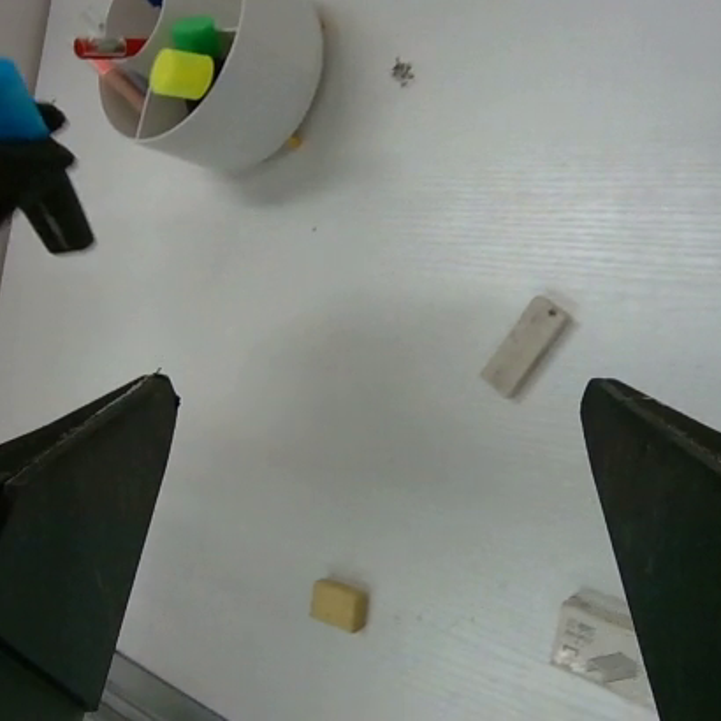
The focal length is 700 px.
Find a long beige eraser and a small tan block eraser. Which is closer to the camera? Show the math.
Long beige eraser: pixel (542, 324), depth ≈ 35.5 cm
Small tan block eraser: pixel (338, 605), depth ≈ 40.1 cm
Depths: 35.5 < 40.1
Closer to the camera: long beige eraser
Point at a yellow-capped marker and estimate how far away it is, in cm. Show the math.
Location: (182, 74)
Edges: (151, 68), (212, 80)
Size in pixels = sqrt((212 - 151)^2 + (80 - 68)^2) = 62 px
Physical size ≈ 3.5 cm
Distance = focal length * physical size / size in pixels = 700 * 3.5 / 62 = 39.5 cm
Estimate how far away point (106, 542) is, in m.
0.115
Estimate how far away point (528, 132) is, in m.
0.388
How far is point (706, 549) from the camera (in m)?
0.093
